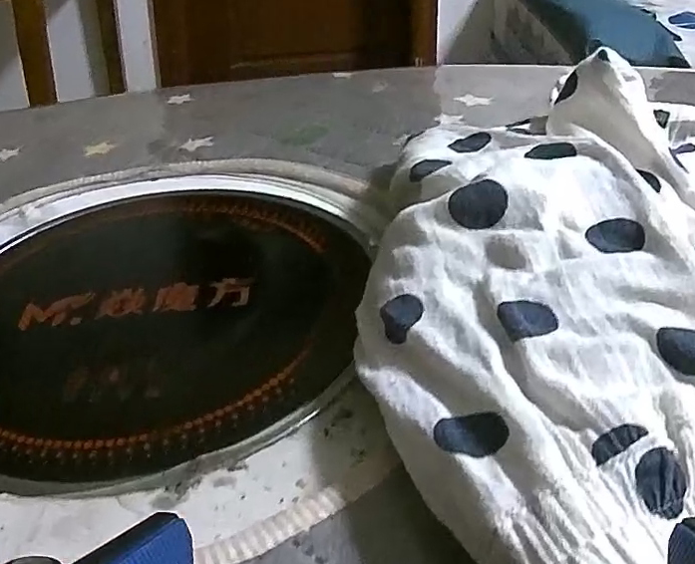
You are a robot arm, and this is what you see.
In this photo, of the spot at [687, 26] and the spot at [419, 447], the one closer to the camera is the spot at [419, 447].
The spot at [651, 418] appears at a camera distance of eighteen centimetres.
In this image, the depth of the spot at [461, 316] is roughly twenty-four centimetres.
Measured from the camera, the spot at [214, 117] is fifty-four centimetres away.
